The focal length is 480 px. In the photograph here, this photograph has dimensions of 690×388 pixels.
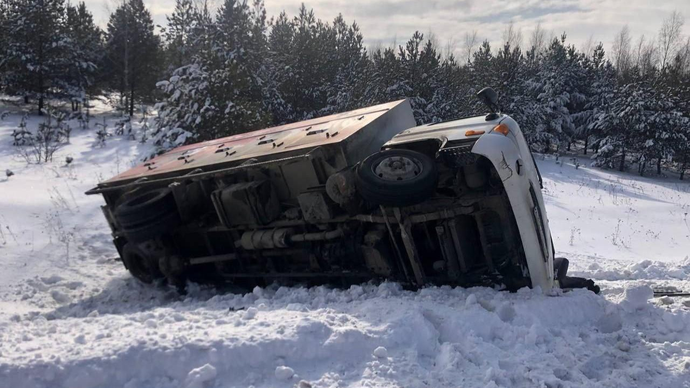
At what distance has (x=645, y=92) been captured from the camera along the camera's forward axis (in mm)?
26781

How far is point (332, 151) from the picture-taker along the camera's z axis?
4.75 m

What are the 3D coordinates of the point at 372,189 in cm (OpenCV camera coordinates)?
(24, -4, 422)

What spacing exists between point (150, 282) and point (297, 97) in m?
18.5

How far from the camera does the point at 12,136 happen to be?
1761 centimetres

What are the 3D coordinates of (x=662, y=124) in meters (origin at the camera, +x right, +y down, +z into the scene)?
(16.78, -3.66, 25.61)

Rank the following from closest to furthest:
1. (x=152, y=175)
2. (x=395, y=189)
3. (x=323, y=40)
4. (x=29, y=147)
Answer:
(x=395, y=189) → (x=152, y=175) → (x=29, y=147) → (x=323, y=40)

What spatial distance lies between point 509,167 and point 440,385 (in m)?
2.01

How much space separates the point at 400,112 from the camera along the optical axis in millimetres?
6441

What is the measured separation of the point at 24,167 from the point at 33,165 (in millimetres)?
435

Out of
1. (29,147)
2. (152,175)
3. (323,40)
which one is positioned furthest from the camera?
(323,40)

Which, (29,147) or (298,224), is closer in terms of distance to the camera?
(298,224)

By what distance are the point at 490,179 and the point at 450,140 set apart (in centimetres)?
49

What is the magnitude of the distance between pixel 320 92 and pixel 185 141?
12041 millimetres

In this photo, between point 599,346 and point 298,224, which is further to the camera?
point 298,224

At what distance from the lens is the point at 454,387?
109 inches

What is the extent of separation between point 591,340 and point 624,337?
0.85ft

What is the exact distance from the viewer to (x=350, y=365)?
3.02 meters

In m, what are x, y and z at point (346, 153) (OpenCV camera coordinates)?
(0.02, -0.39, 4.76)

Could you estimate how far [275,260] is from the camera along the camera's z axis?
18.3 ft

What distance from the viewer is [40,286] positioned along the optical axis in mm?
5742

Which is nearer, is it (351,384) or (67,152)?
(351,384)

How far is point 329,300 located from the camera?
450 centimetres
